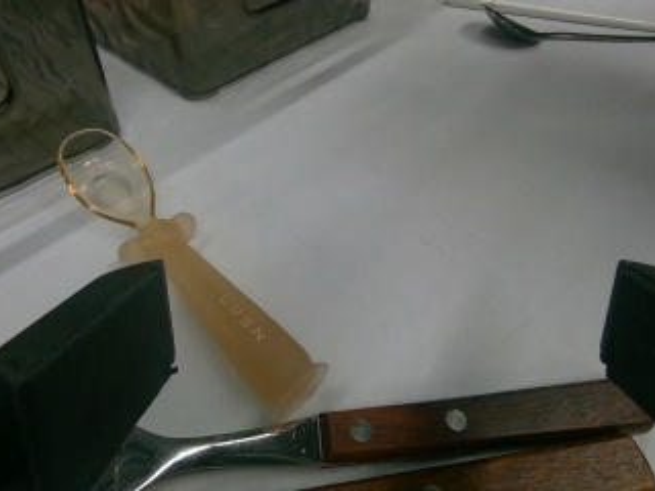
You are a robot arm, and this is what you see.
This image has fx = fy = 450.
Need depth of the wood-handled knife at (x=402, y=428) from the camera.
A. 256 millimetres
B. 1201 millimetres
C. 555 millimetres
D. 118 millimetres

D. 118 millimetres

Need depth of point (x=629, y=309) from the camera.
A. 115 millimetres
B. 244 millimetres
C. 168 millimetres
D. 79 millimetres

D. 79 millimetres

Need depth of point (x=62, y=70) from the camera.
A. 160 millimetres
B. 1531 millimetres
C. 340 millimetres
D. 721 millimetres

A. 160 millimetres

